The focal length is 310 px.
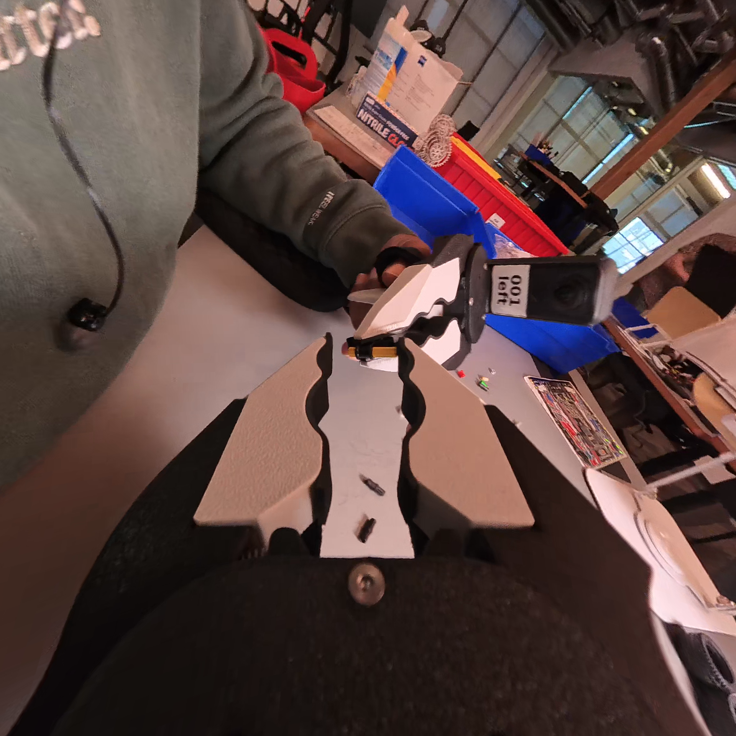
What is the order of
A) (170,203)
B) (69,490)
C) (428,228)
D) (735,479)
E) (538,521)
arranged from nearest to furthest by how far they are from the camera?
(538,521) < (69,490) < (170,203) < (428,228) < (735,479)

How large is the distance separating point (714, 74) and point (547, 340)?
475.3 cm

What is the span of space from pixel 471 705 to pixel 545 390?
1.874 feet

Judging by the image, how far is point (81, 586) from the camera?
125 millimetres

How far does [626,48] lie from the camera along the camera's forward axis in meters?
4.107

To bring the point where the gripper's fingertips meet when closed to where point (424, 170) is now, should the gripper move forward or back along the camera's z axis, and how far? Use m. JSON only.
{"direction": "forward", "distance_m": 0.477}

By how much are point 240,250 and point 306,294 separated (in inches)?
2.99

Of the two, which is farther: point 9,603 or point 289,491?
point 9,603

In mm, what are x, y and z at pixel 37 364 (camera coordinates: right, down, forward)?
(-130, -1, 122)

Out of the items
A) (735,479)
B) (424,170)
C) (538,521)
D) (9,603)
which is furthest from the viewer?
(735,479)

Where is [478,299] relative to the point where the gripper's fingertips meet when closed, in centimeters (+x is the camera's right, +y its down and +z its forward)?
(8.4, -3.8, 8.2)

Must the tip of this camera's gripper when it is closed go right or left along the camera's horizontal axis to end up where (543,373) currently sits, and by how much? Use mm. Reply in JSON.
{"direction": "right", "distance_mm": 328}

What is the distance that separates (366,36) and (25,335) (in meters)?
5.920

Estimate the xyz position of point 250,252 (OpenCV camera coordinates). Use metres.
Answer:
(-0.114, -0.111, 0.299)

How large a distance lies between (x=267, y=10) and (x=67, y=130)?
190.66 inches

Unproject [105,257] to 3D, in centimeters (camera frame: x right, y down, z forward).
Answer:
(-12.2, -5.1, 14.3)

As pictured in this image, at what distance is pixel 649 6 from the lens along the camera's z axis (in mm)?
3569

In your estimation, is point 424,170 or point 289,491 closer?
point 289,491

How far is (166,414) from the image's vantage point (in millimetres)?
182

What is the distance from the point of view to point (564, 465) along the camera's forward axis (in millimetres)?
409

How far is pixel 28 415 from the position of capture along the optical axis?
125 mm

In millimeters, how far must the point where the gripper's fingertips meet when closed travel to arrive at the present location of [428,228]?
642

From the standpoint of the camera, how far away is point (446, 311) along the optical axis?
226 millimetres

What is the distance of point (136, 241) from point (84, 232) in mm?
35

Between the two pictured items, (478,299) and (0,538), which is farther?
(478,299)

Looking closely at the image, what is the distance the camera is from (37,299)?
0.112 m

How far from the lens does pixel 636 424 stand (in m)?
2.156
